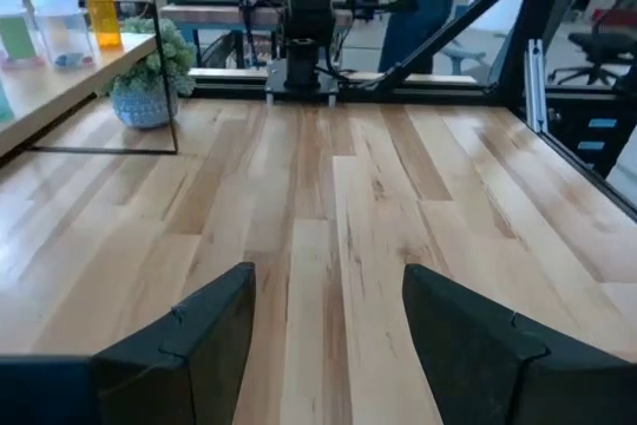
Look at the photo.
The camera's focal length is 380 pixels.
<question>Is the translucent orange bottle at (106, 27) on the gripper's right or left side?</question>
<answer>Left, as far as I can tell.</answer>
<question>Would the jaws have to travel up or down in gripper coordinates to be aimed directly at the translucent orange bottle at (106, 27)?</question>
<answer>It's up.</answer>
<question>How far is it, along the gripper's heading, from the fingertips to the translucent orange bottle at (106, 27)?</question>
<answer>29.8 centimeters along the approach axis.</answer>
